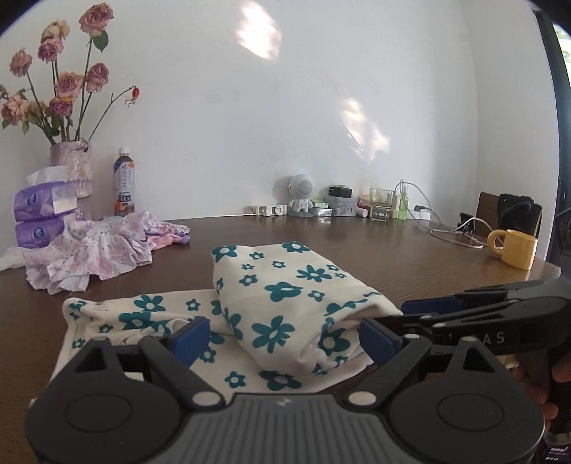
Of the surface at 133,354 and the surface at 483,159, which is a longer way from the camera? surface at 483,159
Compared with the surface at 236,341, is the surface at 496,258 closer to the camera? no
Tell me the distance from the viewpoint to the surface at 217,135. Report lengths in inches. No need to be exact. 27
